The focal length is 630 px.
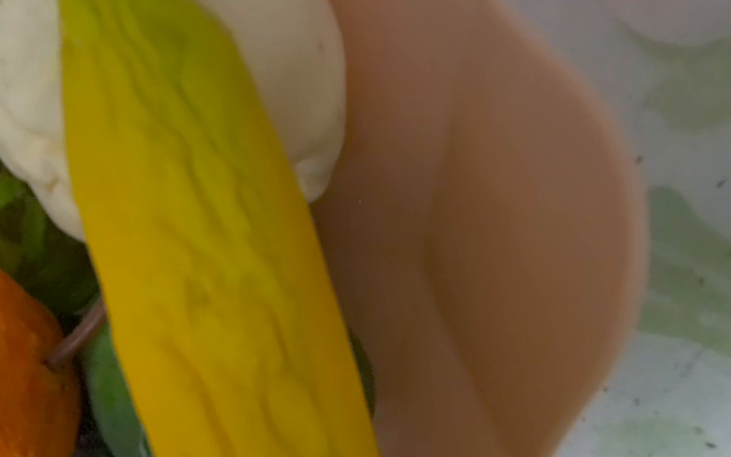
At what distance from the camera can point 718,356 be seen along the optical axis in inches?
5.49

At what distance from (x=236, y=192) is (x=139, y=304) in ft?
0.051

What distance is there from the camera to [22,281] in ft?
0.405

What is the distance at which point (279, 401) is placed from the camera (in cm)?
6.6

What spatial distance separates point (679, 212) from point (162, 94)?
0.114 m

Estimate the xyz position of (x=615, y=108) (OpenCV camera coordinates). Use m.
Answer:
(0.053, -0.022, 0.150)

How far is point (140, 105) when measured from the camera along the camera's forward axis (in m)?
0.073

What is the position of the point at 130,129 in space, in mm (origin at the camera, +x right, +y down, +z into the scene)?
(-26, -10, 72)

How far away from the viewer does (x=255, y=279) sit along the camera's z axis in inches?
2.72

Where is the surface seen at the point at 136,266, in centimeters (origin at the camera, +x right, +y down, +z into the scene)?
(-2.5, 0.4, 6.9)

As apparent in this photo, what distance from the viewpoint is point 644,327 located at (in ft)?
0.474

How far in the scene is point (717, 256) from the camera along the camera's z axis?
5.56 inches

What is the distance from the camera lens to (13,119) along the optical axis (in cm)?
9.9

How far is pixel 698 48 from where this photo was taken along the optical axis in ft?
0.477
